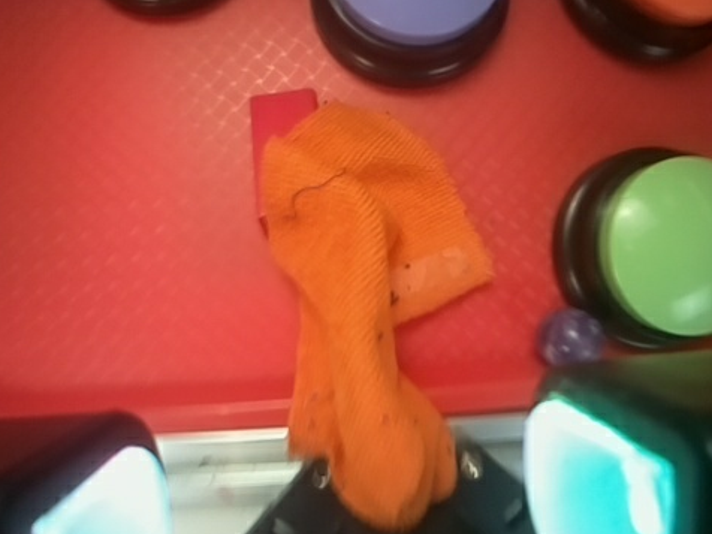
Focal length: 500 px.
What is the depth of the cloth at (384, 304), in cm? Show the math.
Real span ~ 16.5 cm
Edges: (364, 110), (409, 528)
Span in pixels = sqrt((409 - 364)**2 + (528 - 110)**2) = 420 px
Distance from the camera = focal length * real span / span in pixels = 500 * 16.5 / 420 = 19.6 cm
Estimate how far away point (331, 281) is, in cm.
19.0
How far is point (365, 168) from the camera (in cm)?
20.6
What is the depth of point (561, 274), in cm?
21.6
